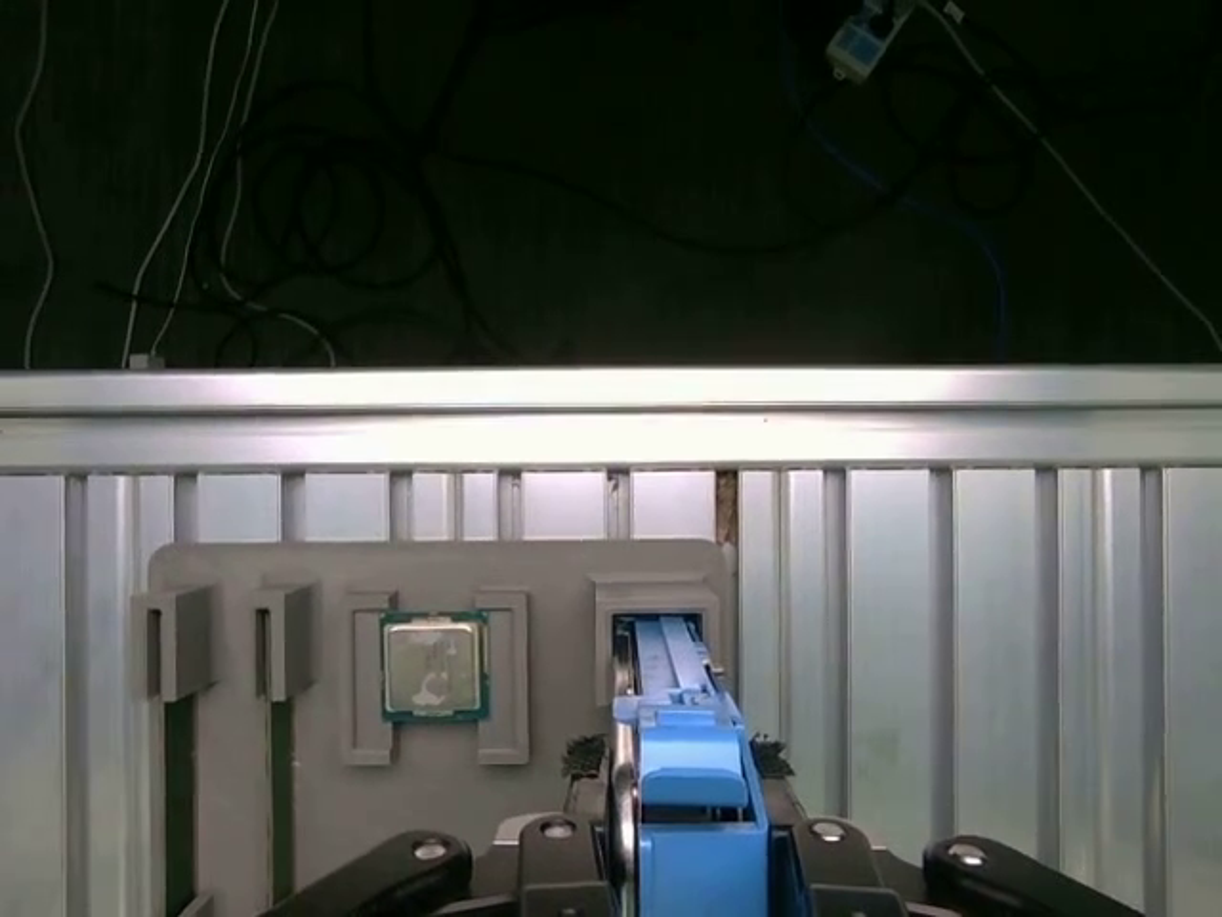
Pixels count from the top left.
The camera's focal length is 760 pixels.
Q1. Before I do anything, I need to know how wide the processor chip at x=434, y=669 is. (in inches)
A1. 1.4

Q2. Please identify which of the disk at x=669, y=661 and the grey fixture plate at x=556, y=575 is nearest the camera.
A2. disk

